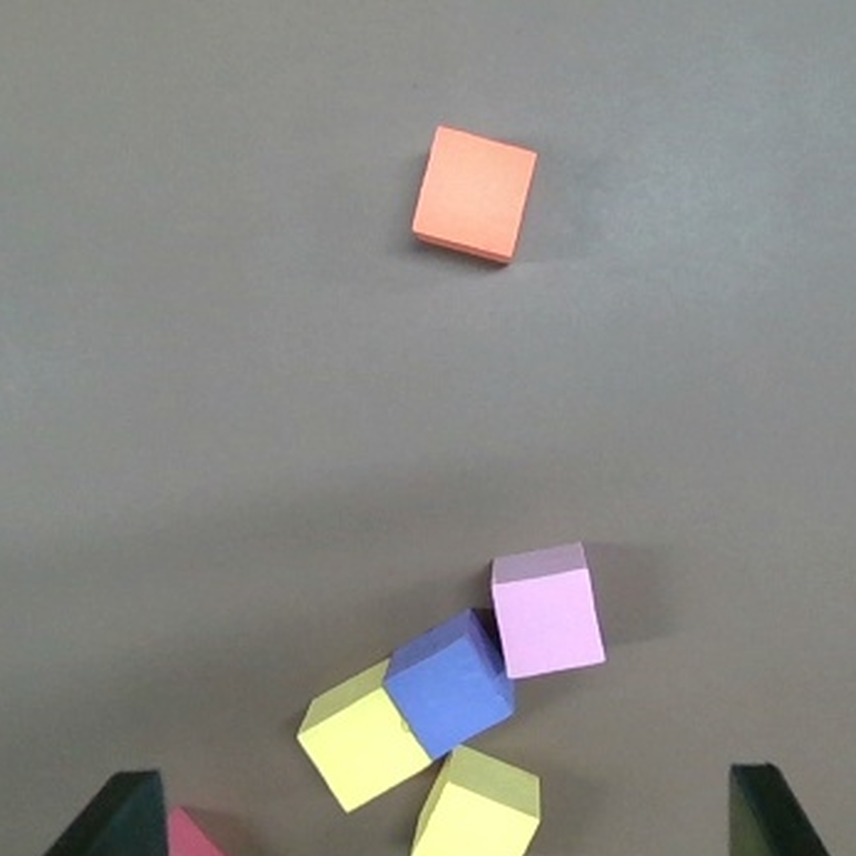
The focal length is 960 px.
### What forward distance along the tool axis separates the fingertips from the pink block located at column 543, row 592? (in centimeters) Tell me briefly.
40.7 cm in the pointing direction.

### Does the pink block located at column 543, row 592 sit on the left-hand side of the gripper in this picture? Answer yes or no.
no

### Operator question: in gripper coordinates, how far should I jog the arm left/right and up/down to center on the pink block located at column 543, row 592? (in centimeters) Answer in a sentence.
It's 3.2 cm to the right and 8.3 cm down.

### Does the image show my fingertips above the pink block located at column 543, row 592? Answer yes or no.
No.

